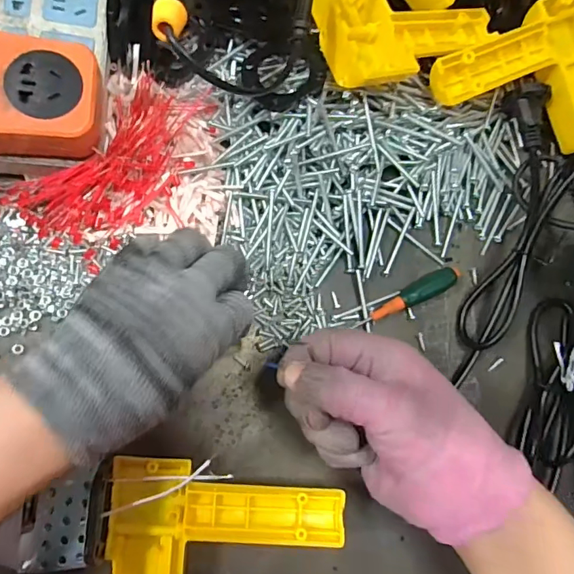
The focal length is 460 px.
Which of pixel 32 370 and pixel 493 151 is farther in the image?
pixel 493 151

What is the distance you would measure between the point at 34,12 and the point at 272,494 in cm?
35.8

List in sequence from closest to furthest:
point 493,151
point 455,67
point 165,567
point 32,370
point 32,370 < point 165,567 < point 455,67 < point 493,151

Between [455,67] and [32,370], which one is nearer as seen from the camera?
[32,370]

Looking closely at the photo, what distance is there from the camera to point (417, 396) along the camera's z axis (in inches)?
9.44

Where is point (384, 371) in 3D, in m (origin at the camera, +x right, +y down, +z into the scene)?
(0.054, 0.048, 0.266)

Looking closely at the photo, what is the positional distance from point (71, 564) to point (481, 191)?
1.288 feet

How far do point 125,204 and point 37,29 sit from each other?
0.130 metres

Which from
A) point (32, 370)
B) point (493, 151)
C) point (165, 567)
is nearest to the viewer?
point (32, 370)

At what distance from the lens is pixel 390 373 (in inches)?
10.40

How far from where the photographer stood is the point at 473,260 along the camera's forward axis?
38.0 cm

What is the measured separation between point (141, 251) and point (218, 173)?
10.1 cm

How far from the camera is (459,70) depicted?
35.3cm

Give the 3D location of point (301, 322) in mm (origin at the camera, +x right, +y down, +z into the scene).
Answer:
(10, 26, 338)

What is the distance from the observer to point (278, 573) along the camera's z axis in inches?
12.46

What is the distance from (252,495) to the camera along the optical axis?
0.978 ft

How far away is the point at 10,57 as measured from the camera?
0.830ft

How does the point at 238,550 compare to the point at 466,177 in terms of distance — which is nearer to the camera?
the point at 238,550

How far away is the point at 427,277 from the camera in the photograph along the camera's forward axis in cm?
36.1

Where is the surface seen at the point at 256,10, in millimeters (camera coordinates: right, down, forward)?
(-24, -208, 347)

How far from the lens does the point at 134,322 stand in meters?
0.226

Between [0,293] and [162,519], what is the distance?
0.601ft

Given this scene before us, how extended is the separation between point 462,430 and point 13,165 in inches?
12.13
